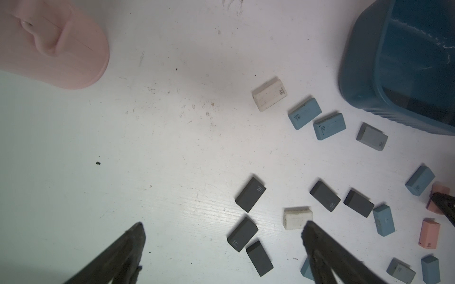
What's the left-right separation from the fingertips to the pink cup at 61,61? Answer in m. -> For the pink cup at 61,61: 0.152 m left.
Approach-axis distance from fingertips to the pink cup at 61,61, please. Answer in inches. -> Close to 4.0 in.
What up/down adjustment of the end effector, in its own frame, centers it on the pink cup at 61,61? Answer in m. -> Shift 0.082 m up.
